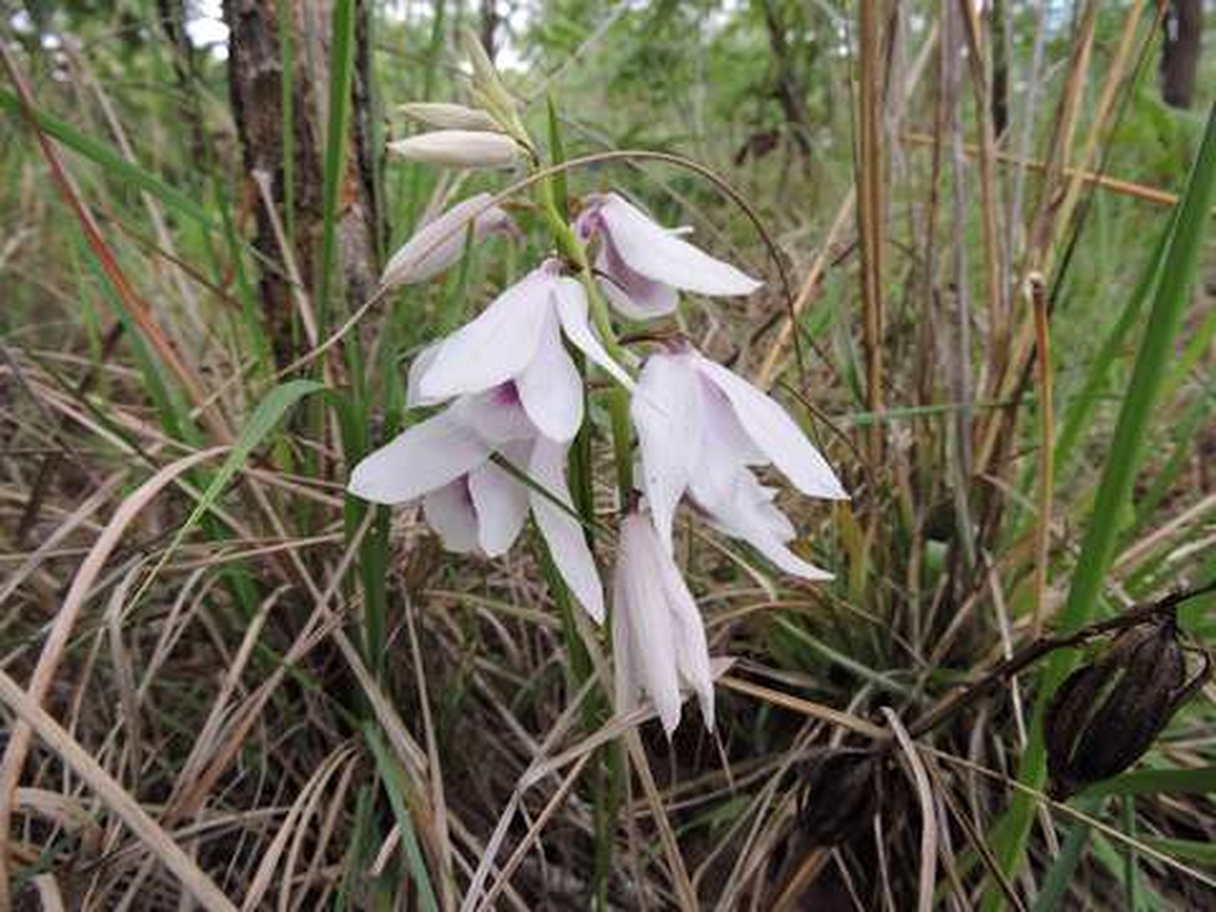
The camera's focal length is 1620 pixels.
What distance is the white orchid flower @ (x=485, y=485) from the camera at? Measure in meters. I'd estimate 0.361 m.
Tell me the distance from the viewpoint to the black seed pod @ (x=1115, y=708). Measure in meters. 0.365 m or so.
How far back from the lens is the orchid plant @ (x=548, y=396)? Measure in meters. 0.334 m, roughly.
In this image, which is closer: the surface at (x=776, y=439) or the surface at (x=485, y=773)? Should be the surface at (x=776, y=439).
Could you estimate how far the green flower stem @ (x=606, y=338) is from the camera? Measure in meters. 0.350 m or so.
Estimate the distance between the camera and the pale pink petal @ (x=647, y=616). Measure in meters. Around 0.350 m.
